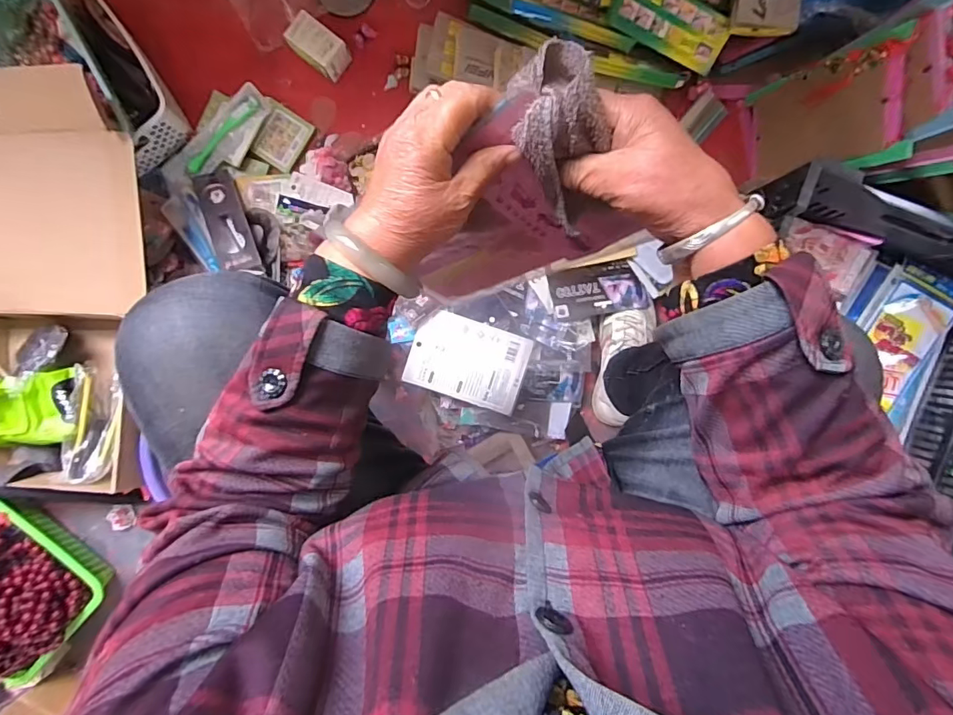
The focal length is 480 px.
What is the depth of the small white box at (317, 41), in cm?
75.9
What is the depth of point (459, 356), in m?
0.730
